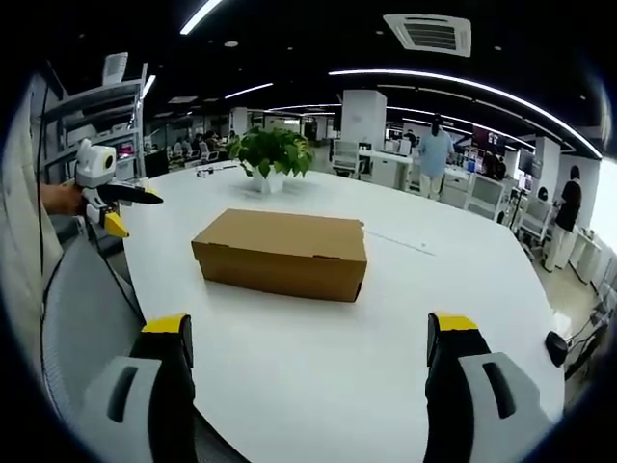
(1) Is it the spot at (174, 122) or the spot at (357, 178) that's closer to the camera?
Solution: I'd say the spot at (357, 178).
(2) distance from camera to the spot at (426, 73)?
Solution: Close to 2.48 m.
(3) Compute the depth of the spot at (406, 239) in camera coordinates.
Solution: Its depth is about 0.54 m.
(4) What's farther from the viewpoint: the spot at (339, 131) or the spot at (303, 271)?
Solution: The spot at (339, 131) sits farther back.
